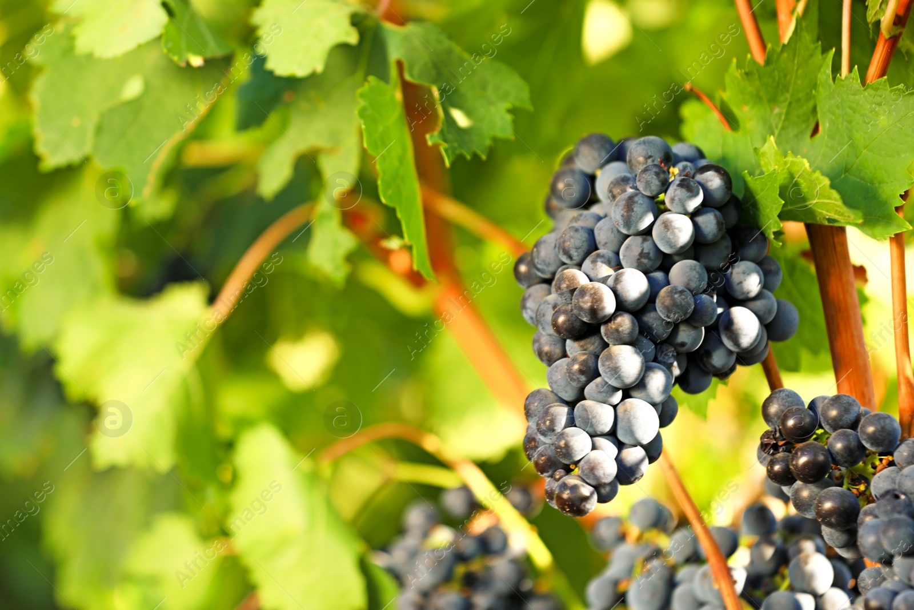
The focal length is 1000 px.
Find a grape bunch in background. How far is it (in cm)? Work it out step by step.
Location: (638, 306)
Endpoints: (575, 515), (685, 144)
Apparent span = √((685 - 575)² + (515 - 144)²) = 387 px
True span ≈ 14.3 cm
Distance = focal length × true span / apparent span = 1000 × 14.3 / 387 = 37.0 cm
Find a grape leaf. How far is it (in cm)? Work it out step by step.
Location: (333, 155)
Endpoints: (324, 276), (332, 55)
Apparent span = √((332 - 324)² + (276 - 55)²) = 221 px
True span ≈ 11.4 cm
Distance = focal length × true span / apparent span = 1000 × 11.4 / 221 = 51.6 cm
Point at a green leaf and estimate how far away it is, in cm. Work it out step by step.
Location: (395, 163)
Endpoints: (371, 77), (426, 276)
Apparent span = √((426 - 371)² + (276 - 77)²) = 206 px
True span ≈ 9.1 cm
Distance = focal length × true span / apparent span = 1000 × 9.1 / 206 = 44.2 cm
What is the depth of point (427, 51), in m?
0.481
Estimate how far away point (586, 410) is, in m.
0.359
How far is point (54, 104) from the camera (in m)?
0.544
